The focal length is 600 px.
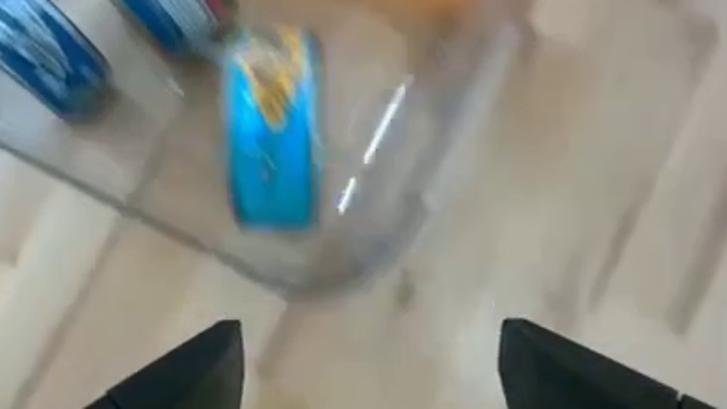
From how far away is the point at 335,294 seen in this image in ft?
0.95

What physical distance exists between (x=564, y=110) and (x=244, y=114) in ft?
0.57

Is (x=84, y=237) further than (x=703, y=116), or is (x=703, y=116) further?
(x=703, y=116)

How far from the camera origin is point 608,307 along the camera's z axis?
29.3 cm

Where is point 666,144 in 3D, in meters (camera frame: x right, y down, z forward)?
(0.150, -0.030, 0.312)

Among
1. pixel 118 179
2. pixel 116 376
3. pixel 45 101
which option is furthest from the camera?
pixel 118 179

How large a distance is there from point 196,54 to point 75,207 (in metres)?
0.10

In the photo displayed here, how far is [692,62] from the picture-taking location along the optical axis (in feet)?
1.06

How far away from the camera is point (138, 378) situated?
76mm

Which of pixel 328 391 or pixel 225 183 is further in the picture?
pixel 225 183

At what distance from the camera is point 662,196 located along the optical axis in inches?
12.03

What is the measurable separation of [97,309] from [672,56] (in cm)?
31.8

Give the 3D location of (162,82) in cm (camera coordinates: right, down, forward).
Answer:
(-10.6, -6.4, 31.3)

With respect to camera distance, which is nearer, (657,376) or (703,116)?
(657,376)

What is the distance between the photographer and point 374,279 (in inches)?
11.54

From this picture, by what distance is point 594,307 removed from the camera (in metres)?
0.29

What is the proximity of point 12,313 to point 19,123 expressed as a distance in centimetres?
9.9

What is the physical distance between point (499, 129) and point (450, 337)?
107mm

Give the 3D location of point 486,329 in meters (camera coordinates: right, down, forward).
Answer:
(0.058, 0.060, 0.289)

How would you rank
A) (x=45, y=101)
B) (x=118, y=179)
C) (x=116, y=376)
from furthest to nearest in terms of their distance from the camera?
(x=118, y=179)
(x=116, y=376)
(x=45, y=101)

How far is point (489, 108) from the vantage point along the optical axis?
12.35 inches

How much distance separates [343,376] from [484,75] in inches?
6.61

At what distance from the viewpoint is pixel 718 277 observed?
0.30 metres
